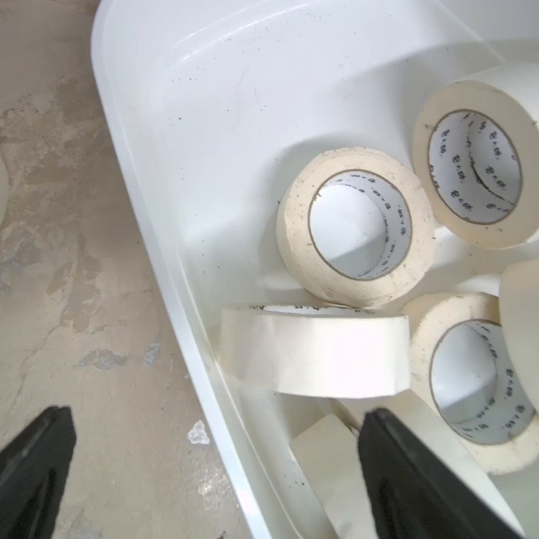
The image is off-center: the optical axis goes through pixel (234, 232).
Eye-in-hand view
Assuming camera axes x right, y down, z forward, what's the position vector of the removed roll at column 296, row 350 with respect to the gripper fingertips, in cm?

(3.8, 0.8, 8.5)

